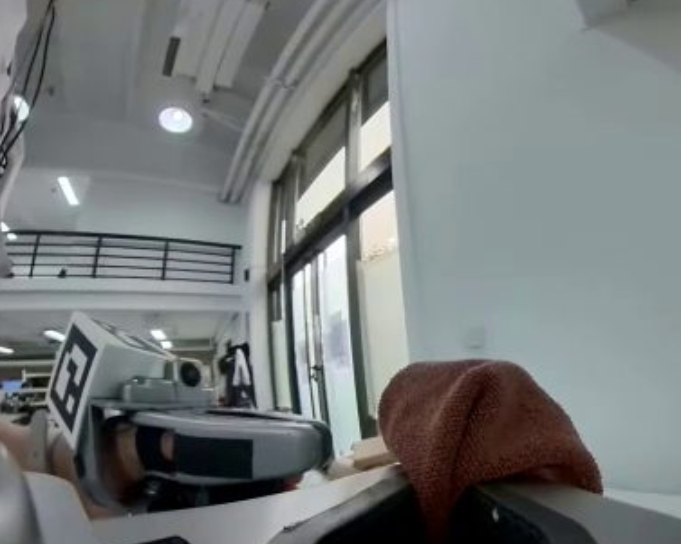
* **greater camera distance (the cloth at (472, 414), the surface at (268, 394)):** the surface at (268, 394)
* **point-to-point distance the cloth at (472, 414)–the surface at (268, 394):** 14.6 ft
* **dist the surface at (226, 270) to the surface at (262, 315):** 4.7 ft
* **the surface at (463, 205) distance from lens:** 3.5 ft
* **the surface at (262, 315) z distance from camera:** 14.8 ft
* **the surface at (226, 270) vs the surface at (309, 309) nearer camera:** the surface at (309, 309)
